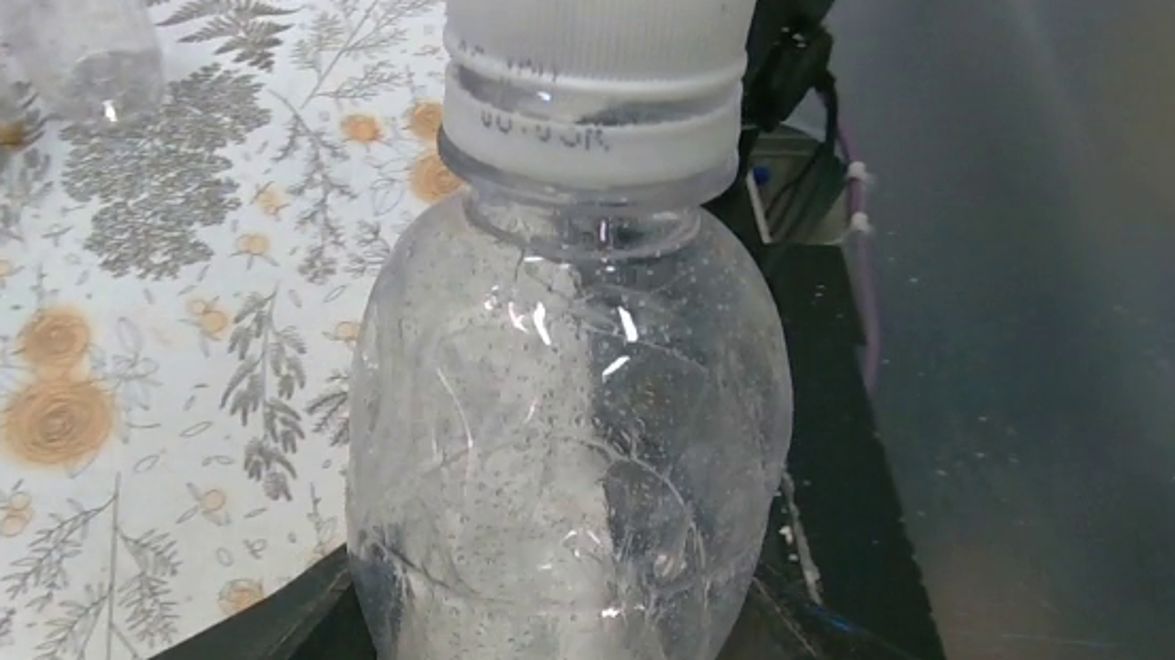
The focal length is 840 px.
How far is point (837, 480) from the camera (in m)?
0.40
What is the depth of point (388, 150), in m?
0.44
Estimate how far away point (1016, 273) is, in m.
0.47
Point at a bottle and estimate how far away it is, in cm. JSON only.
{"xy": [569, 382], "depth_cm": 9.1}
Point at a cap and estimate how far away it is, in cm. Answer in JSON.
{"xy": [599, 45], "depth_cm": 7.2}
